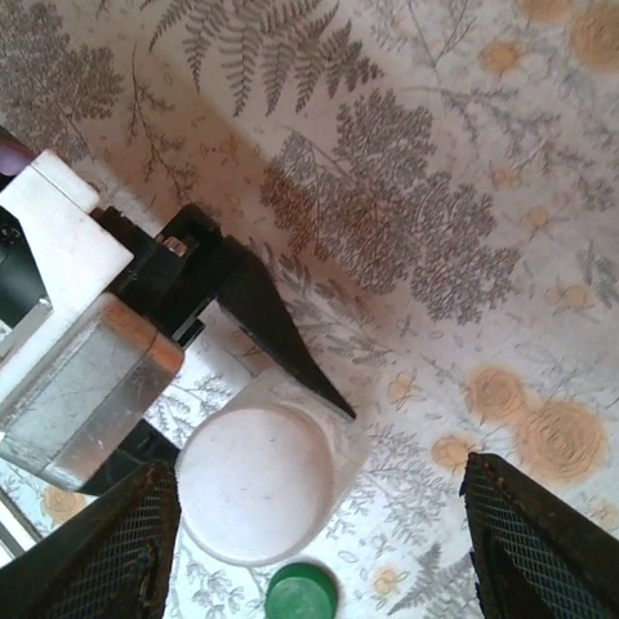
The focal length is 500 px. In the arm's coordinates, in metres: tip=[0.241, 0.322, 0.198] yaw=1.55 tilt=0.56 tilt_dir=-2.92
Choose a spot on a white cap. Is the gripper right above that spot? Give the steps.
White cap: pixel (255, 477)
Spot straight below the gripper: (336, 456)
Offset right in the picture ≈ -0.018 m
Offset up in the picture ≈ -0.004 m
Picture right, in the arm's axes = (cos(yaw), sin(yaw)) = (cos(1.55), sin(1.55)) = (0.021, 1.000)
Picture up, in the arm's axes = (-sin(yaw), cos(yaw)) = (-1.000, 0.021)
Move = offset right × picture right + offset up × picture up = -0.018 × (0.021, 1.000) + (-0.004) × (-1.000, 0.021) = (0.004, -0.018) m
Goal = tip + move = (0.241, 0.322) + (0.004, -0.018) = (0.245, 0.304) m
Length of the move = √(0.004² + (-0.018)²) = 0.018 m
Lined up (within 0.02 m)? 0.018 < 0.02, so yes
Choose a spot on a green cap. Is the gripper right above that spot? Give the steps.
Green cap: pixel (302, 592)
Spot straight below the gripper: (336, 456)
Offset right in the picture ≈ -0.038 m
Offset up in the picture ≈ -0.106 m
Picture right, in the arm's axes = (cos(yaw), sin(yaw)) = (cos(1.55), sin(1.55)) = (0.021, 1.000)
Picture up, in the arm's axes = (-sin(yaw), cos(yaw)) = (-1.000, 0.021)
Move = offset right × picture right + offset up × picture up = -0.038 × (0.021, 1.000) + (-0.106) × (-1.000, 0.021) = (0.105, -0.040) m
Goal = tip + move = (0.241, 0.322) + (0.105, -0.040) = (0.346, 0.282) m
Length of the move = √(0.105² + (-0.040)²) = 0.112 m
Lined up (within 0.02 m)? 0.112 ≥ 0.02, so no
